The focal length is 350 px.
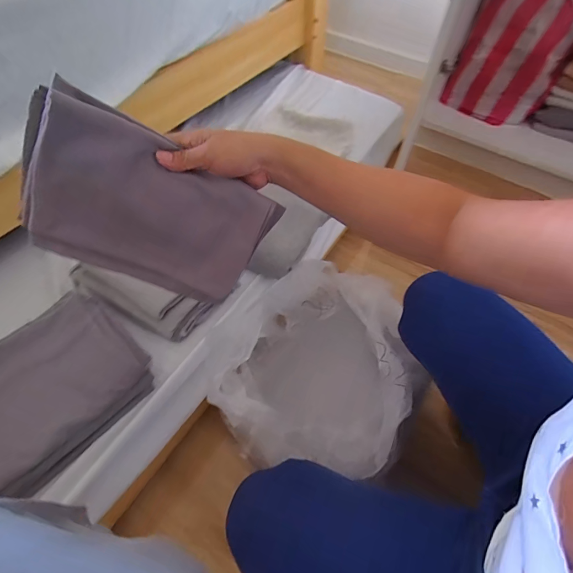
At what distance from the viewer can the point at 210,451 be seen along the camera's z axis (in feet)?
2.247

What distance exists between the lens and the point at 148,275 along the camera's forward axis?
1.382 ft

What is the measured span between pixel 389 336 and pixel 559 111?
937 mm

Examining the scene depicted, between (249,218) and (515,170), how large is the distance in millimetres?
1108

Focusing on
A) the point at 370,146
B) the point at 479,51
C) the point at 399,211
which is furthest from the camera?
the point at 479,51

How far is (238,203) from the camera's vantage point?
37.7 cm

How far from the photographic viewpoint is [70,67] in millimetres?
593

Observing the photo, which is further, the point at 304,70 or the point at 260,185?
the point at 304,70

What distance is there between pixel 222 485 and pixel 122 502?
21.8 centimetres

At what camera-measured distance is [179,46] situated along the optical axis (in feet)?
2.306

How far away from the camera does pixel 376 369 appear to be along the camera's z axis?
0.569 metres

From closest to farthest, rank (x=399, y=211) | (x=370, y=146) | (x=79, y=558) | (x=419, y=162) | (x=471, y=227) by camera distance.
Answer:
(x=79, y=558), (x=471, y=227), (x=399, y=211), (x=370, y=146), (x=419, y=162)

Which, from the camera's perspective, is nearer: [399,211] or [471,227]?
[471,227]

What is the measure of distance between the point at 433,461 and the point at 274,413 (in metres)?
0.363

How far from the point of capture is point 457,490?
0.629 metres

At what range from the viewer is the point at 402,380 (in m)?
0.536

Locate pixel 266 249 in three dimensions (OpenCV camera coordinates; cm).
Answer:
(-3.5, -6.6, 61.3)

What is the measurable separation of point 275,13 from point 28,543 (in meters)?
1.054

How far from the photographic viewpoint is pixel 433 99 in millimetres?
1138

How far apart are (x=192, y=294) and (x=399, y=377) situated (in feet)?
1.105

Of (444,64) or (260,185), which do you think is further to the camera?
(444,64)

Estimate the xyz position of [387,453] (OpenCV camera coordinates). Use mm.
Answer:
(148, 245, 511)

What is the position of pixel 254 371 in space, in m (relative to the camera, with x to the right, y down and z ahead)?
(-0.054, 0.146, 0.596)
